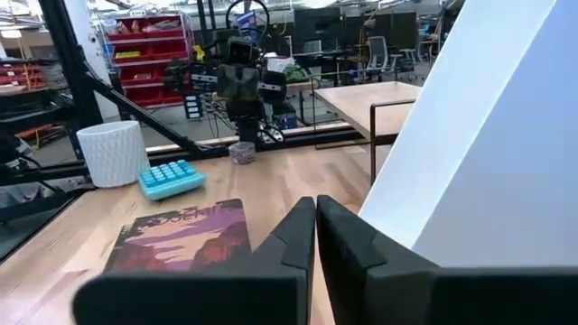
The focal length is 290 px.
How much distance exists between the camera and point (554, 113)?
0.627 ft

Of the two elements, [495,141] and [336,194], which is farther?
[336,194]

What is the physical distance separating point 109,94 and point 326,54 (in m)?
3.36

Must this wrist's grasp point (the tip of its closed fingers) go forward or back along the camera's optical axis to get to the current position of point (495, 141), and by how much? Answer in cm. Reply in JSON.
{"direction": "forward", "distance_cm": 9.3}

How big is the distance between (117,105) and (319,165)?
0.48m

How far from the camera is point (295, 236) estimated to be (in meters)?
0.07

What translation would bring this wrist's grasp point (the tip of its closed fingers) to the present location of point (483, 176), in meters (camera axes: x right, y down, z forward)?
(0.128, -0.008, 0.098)

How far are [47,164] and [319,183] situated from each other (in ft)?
2.26

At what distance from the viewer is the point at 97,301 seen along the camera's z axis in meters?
0.03

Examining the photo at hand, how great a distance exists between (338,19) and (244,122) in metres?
3.38

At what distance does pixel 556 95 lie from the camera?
189 mm

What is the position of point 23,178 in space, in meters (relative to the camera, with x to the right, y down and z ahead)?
(-0.635, 0.040, 0.698)

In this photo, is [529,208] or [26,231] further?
[26,231]

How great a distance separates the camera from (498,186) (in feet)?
0.68

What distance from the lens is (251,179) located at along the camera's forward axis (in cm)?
60.1

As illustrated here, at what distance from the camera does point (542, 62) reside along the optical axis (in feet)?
0.61

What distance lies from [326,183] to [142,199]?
351 mm

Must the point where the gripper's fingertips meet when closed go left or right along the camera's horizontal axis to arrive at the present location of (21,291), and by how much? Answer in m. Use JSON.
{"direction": "left", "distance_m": 0.331}

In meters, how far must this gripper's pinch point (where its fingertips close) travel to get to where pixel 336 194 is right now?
0.41

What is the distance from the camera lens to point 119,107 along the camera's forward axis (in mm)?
672

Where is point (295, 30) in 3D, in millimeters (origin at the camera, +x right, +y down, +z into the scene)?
(81, -1575, 3517)

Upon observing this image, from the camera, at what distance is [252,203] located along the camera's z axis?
50.1cm

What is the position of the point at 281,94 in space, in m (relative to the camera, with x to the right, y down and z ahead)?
(-0.016, -0.139, 0.608)

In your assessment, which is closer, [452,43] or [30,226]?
[452,43]

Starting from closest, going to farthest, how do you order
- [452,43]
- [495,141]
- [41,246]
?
[495,141] → [452,43] → [41,246]

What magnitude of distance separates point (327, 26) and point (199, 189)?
11.538ft

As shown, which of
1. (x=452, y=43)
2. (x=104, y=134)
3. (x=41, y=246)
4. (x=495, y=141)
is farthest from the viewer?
(x=104, y=134)
